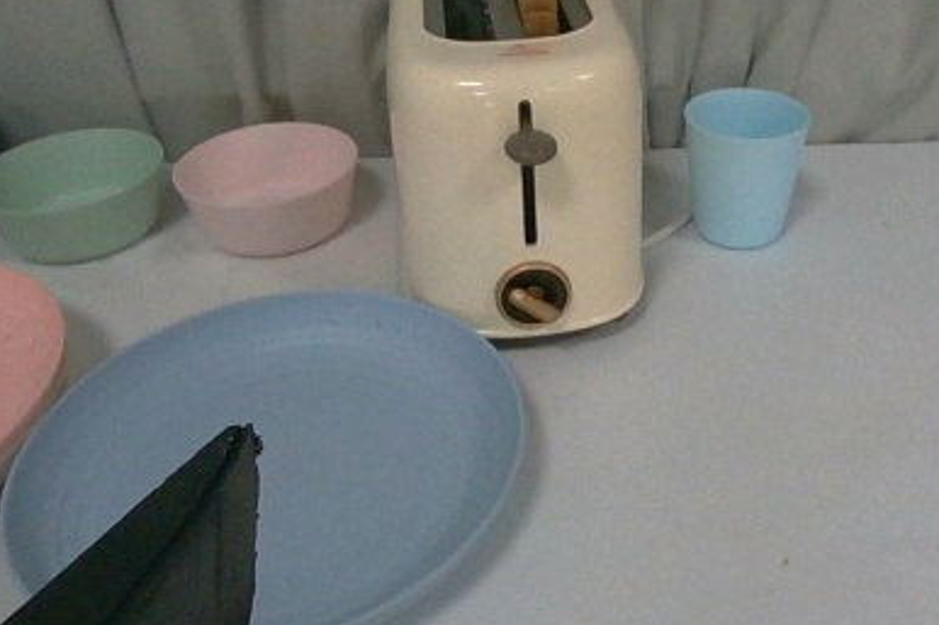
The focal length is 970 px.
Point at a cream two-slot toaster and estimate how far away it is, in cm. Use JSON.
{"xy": [516, 130], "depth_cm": 46.4}
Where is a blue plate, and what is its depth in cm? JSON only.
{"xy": [385, 414], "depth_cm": 47.9}
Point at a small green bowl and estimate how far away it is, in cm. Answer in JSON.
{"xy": [57, 178], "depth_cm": 66.6}
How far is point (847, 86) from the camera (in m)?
0.700
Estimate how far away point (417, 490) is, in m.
0.435
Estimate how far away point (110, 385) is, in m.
0.472
